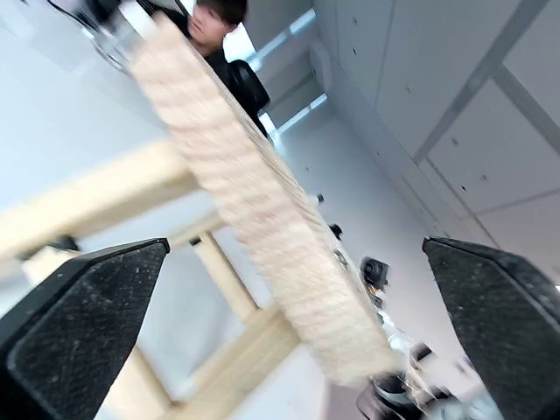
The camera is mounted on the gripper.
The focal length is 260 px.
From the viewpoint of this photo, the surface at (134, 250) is 80 millimetres away.
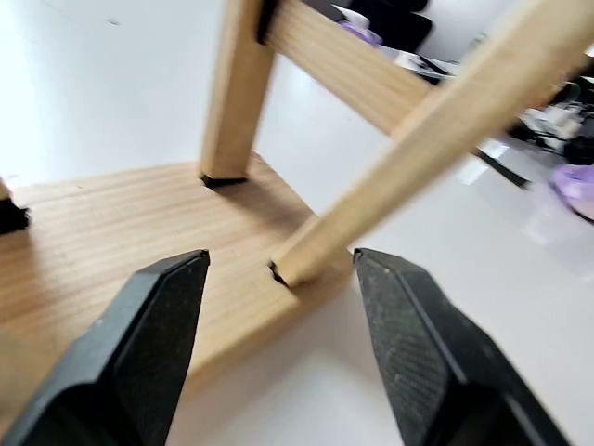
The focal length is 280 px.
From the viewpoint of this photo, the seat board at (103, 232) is 148 millimetres away.
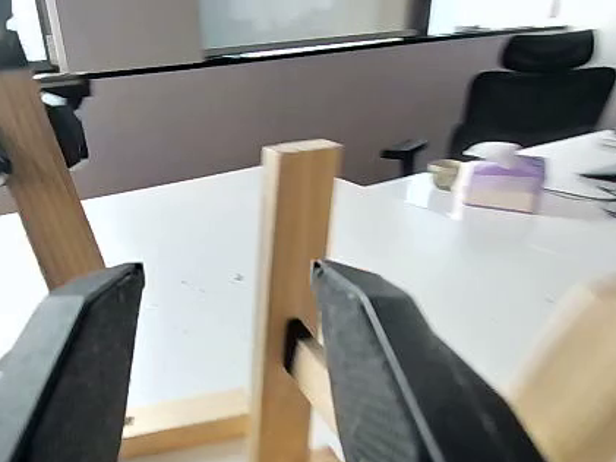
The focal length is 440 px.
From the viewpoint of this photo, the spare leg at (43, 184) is 206 millimetres away.
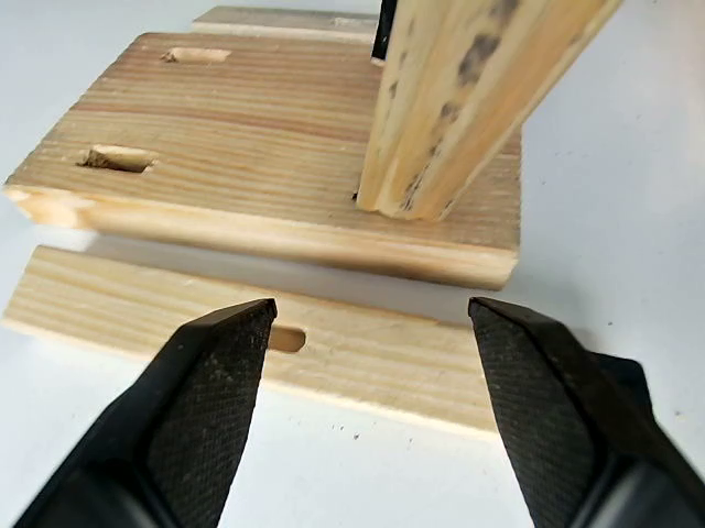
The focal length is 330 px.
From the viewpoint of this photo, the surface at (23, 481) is 122 millimetres away.
